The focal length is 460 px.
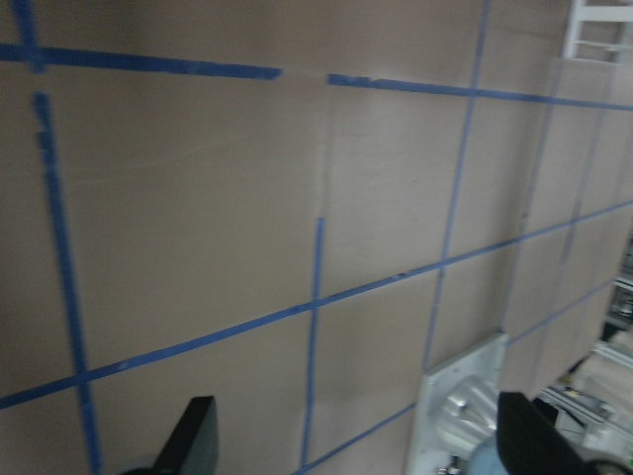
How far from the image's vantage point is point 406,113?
512mm

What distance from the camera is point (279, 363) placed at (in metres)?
0.511

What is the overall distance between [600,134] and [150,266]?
913mm

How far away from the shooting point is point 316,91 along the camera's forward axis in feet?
1.387

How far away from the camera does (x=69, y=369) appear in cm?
35.6

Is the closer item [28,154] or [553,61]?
[28,154]

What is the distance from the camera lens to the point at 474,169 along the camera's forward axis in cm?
64.4

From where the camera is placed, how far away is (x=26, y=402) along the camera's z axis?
1.122 feet

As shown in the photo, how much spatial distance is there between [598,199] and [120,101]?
1.039 m

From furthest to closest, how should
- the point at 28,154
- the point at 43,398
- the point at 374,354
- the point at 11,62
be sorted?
the point at 374,354 → the point at 43,398 → the point at 28,154 → the point at 11,62

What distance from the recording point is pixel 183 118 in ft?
1.143

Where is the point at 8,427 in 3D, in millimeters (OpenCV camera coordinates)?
(-232, 141, 340)

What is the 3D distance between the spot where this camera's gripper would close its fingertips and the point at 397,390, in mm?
585

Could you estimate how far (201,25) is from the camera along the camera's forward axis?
0.335m

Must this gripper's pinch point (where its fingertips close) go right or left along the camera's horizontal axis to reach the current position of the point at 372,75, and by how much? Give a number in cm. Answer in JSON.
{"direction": "right", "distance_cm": 4.1}

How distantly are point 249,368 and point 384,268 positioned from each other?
0.681 ft

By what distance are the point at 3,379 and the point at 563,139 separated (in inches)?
33.65

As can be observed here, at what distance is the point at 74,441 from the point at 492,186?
612 mm

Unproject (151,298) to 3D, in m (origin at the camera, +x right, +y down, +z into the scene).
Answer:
(-0.139, 0.049, 0.381)

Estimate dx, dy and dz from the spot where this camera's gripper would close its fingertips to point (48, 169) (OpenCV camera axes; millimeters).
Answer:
(-190, -103, 140)

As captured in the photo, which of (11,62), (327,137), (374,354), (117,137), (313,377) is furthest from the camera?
(374,354)

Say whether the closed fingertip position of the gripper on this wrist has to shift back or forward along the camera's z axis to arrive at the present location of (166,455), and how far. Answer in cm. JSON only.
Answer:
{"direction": "back", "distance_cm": 4.9}

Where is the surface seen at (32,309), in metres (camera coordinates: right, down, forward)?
(-0.202, 0.049, 0.323)

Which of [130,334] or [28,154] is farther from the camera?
[130,334]

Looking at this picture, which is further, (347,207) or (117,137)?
(347,207)

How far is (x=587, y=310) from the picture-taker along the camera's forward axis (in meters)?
1.257

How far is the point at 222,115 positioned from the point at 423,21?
0.257 meters
